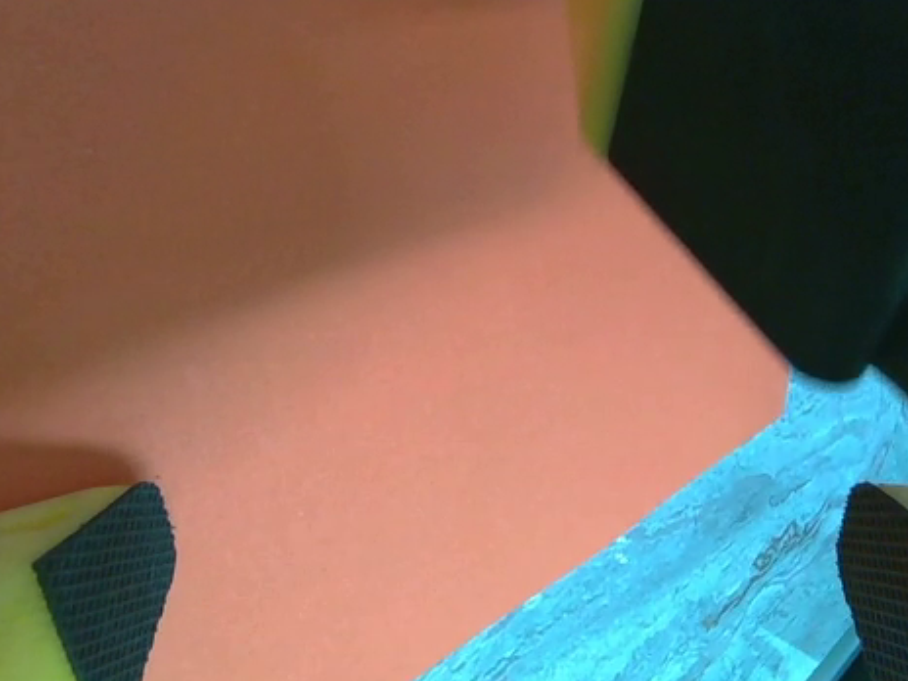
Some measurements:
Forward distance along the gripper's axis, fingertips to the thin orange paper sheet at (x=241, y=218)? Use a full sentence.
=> The approach depth from the fingertips to the thin orange paper sheet at (x=241, y=218) is about 1.7 cm.
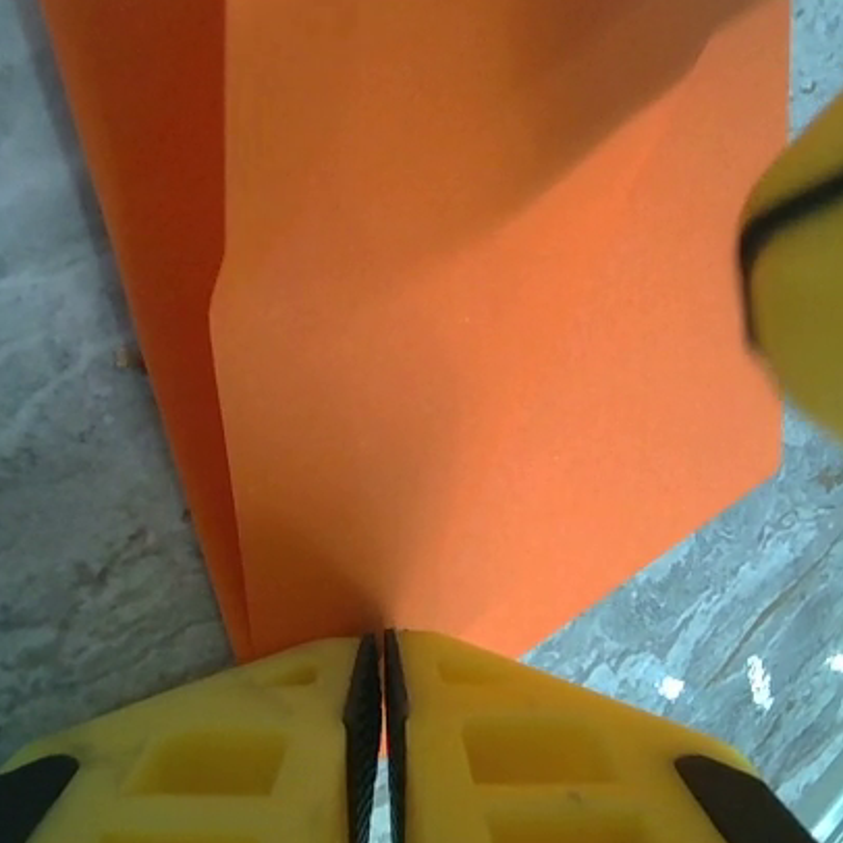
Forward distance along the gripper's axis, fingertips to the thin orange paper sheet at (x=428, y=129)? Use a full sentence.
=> The approach depth from the fingertips to the thin orange paper sheet at (x=428, y=129) is about 1.2 cm.
